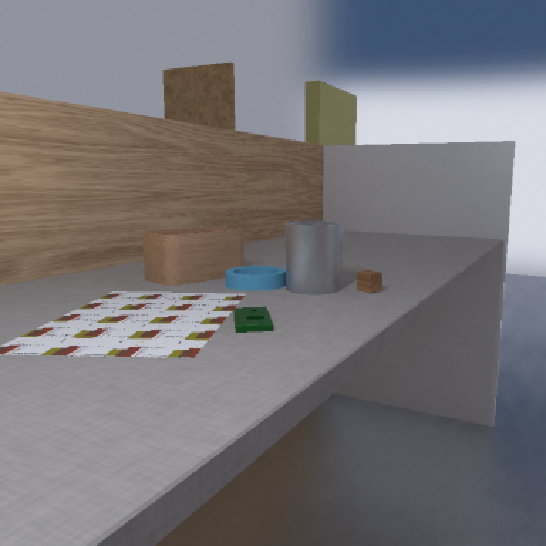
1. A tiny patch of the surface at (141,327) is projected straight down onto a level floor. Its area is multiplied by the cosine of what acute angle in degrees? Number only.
0
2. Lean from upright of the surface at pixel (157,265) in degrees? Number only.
0
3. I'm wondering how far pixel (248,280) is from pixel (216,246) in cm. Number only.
12.8
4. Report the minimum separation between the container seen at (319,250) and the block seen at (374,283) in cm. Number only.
2.5
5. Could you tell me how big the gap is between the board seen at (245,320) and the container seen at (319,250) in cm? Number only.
12.4
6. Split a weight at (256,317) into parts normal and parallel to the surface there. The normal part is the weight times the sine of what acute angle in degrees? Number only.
89
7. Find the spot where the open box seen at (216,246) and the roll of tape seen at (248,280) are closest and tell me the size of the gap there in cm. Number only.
3.7
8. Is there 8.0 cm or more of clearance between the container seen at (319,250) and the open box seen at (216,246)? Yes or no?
Yes.
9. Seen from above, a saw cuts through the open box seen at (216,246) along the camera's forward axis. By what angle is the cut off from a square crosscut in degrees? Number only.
43
